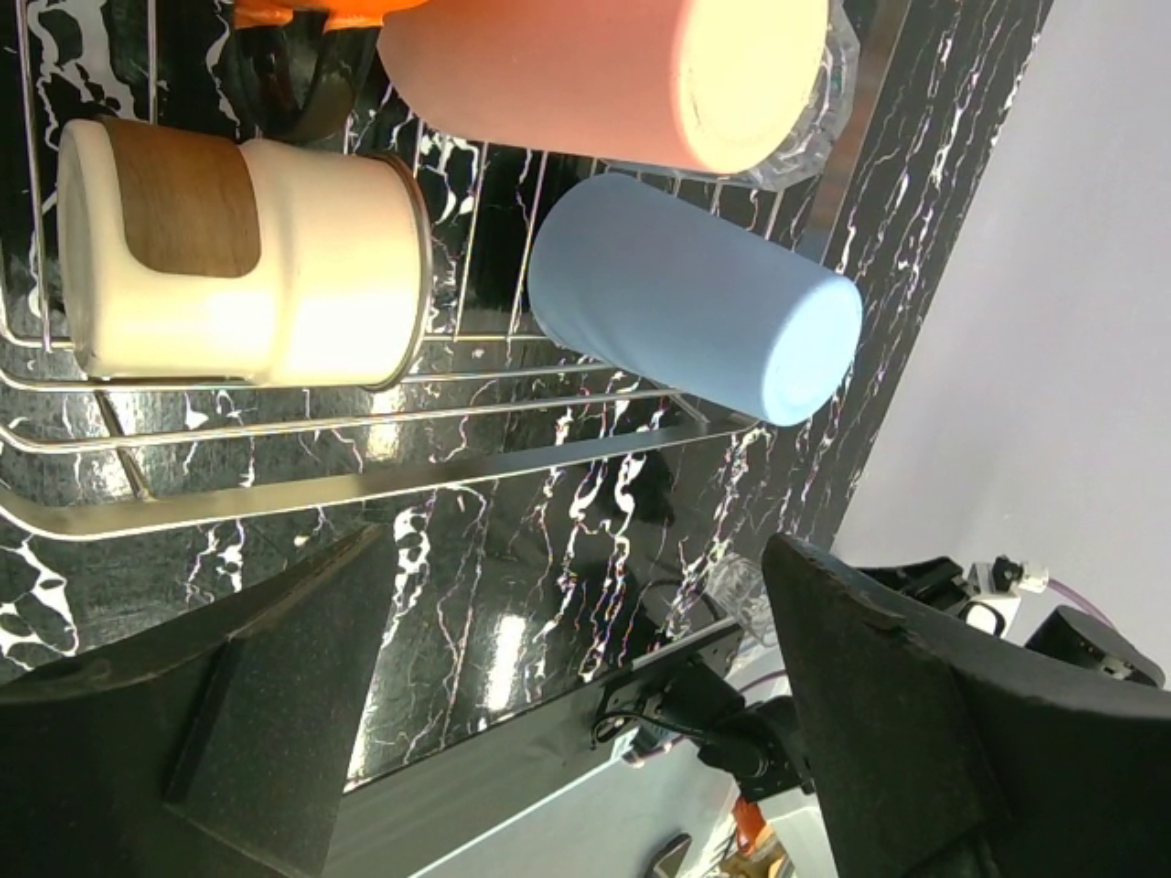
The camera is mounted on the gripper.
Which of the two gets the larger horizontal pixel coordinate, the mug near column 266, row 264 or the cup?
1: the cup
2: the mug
1
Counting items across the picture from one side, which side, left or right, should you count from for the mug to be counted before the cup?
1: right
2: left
2
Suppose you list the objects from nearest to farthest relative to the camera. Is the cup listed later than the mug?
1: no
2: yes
2
